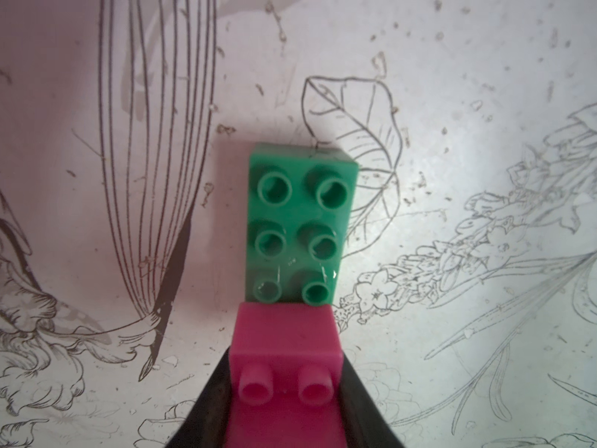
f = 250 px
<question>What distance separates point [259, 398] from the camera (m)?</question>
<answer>Approximately 0.068 m.</answer>
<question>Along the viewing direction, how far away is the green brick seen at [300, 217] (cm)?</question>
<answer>Estimated at 7.5 cm.</answer>
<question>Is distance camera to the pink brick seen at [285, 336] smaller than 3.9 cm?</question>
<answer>No</answer>
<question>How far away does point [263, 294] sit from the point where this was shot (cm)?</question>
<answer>8.3 cm or so.</answer>
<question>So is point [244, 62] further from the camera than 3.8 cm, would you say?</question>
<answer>Yes</answer>
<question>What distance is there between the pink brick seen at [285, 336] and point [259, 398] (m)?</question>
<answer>I get 0.016 m.</answer>
